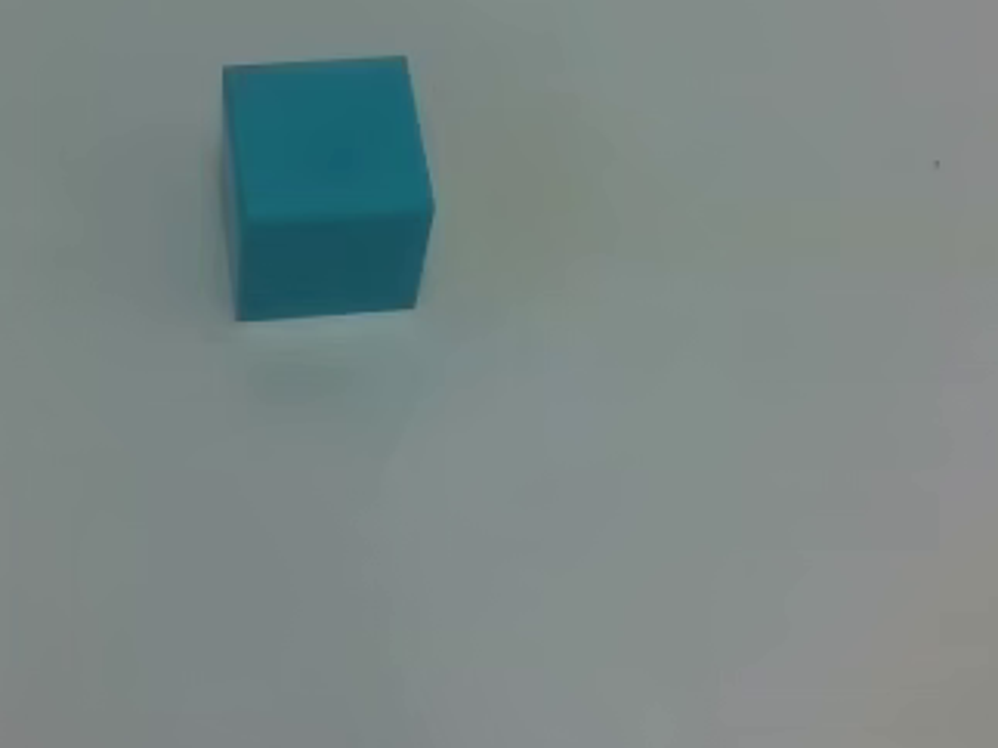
L/R offset to the blue block located at (329, 193):
0.9 centimeters to the left
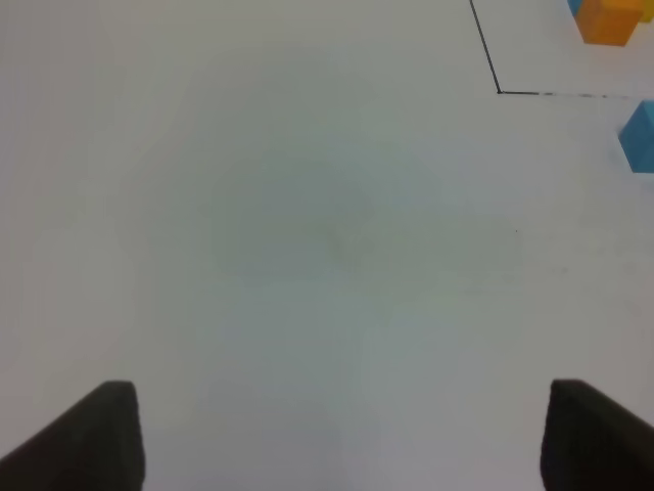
L/R offset to the blue block located at (637, 135):
23.1 centimeters to the right
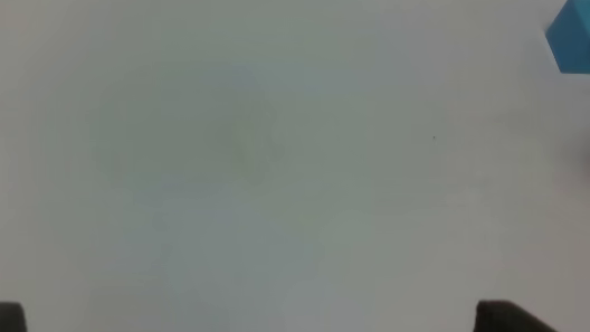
L/R offset to the blue block located at (569, 31):
22.8 centimeters to the right
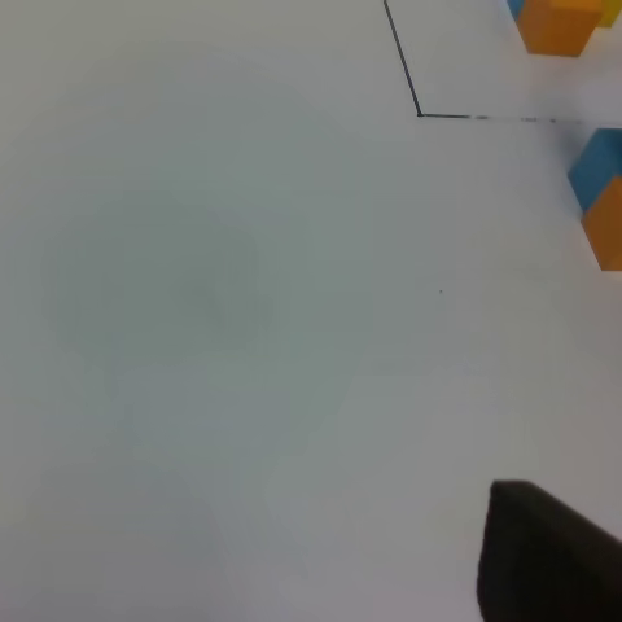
L/R offset to the blue block located at (598, 167):
22.8 centimeters to the right
